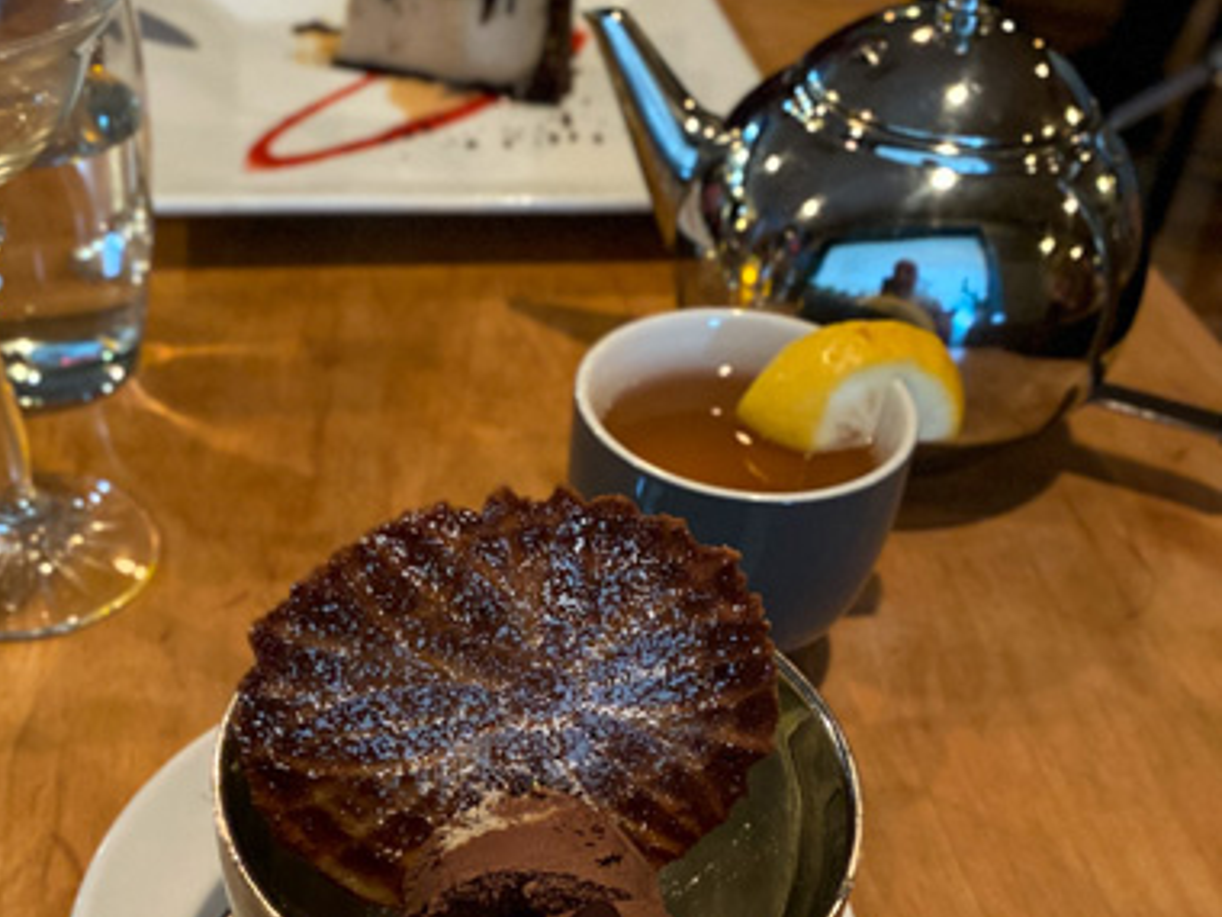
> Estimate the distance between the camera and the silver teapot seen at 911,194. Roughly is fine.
About 21 in.
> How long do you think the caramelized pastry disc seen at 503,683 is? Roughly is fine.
Roughly 4 in at its longest.
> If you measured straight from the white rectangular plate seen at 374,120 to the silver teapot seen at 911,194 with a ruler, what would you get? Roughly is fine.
Best guess: 10 in.
